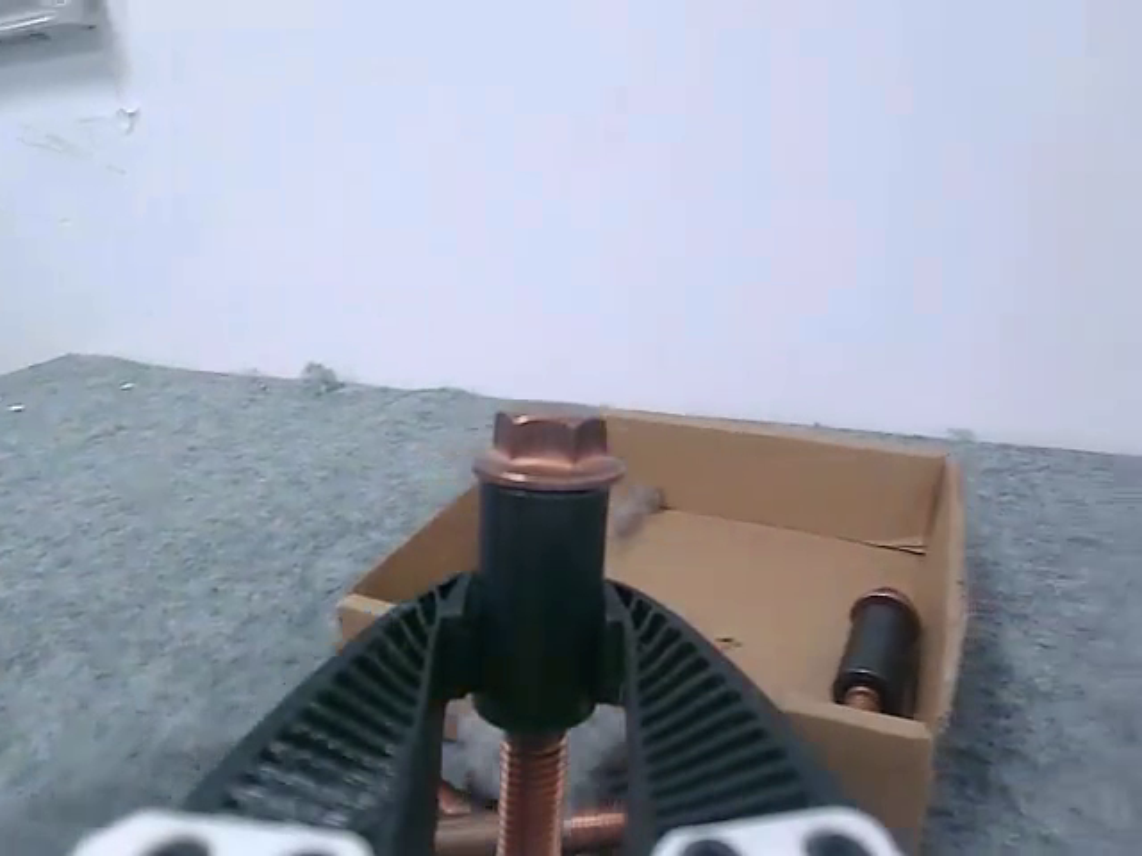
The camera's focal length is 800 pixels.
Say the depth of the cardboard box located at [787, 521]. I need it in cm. 33
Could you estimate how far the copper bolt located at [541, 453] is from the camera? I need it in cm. 10
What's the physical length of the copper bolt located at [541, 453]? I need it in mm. 17
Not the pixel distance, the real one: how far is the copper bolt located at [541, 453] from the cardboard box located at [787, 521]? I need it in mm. 240
